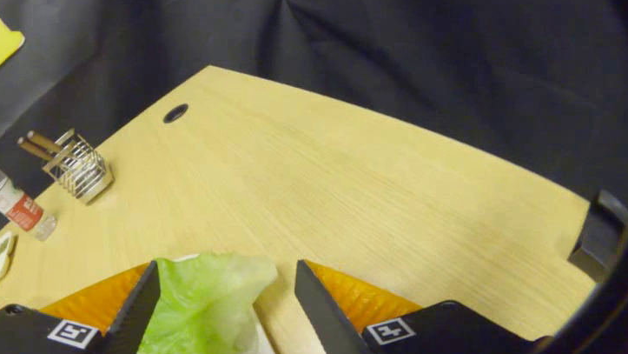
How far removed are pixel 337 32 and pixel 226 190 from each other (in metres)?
0.646

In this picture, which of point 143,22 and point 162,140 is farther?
point 143,22

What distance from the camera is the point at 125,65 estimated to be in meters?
0.565

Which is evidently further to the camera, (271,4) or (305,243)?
(271,4)

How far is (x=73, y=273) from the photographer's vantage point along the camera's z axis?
24.6 centimetres

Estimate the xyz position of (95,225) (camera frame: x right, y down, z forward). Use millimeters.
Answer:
(-301, 95, 307)

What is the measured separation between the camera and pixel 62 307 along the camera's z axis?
0.065m

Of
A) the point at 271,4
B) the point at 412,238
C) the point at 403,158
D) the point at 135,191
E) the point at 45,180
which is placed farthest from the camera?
the point at 271,4

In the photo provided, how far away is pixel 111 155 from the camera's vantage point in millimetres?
452

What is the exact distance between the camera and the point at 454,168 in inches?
8.81

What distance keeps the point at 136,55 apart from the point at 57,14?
28.4 centimetres

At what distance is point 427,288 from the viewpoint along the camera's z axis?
0.539 ft

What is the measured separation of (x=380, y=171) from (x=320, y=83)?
77.3 cm

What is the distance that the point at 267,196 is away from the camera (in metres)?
0.269

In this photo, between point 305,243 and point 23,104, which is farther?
point 23,104

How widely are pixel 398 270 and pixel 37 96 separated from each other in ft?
2.802

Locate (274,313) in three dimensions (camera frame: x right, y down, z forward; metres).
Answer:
(-0.020, 0.115, 0.180)

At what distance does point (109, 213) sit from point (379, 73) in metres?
0.741

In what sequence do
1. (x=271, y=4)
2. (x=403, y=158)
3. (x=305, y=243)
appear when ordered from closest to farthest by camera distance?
1. (x=305, y=243)
2. (x=403, y=158)
3. (x=271, y=4)

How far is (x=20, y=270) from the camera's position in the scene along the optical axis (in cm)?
26.3

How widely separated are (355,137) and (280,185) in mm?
96

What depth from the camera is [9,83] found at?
34.4 centimetres

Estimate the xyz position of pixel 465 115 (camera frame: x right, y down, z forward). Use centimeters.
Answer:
(39.9, -15.5, 62.1)
